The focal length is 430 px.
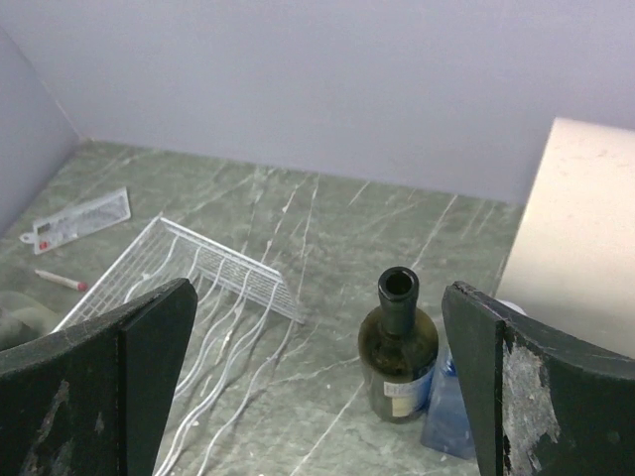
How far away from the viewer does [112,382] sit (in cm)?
9.7

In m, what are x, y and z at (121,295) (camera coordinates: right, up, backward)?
(-0.307, -0.090, -0.687)

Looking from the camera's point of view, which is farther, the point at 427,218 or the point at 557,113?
the point at 427,218

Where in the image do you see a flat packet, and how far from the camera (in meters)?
(75, 220), 0.799 meters

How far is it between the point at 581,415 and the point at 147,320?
0.098 meters

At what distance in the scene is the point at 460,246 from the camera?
2.133 ft

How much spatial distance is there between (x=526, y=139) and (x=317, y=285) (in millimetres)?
363

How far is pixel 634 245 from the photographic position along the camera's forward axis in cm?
36.1

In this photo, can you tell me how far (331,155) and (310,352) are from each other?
1.102 feet

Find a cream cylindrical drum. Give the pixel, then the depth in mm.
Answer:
(631, 248), 362 mm

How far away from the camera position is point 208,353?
0.614 m

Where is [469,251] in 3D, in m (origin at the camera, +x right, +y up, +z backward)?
(0.231, -0.020, -0.642)

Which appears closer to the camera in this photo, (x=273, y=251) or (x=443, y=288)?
(x=443, y=288)

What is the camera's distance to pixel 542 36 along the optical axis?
1.549 ft

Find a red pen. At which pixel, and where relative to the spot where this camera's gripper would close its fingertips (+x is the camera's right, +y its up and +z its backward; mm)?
[61, 281], offset (-422, -53, -573)

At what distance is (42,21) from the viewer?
2.392 feet

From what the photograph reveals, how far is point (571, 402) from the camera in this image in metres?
0.068

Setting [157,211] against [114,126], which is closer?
[157,211]

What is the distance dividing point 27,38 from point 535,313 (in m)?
0.922

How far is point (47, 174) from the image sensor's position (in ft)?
2.966
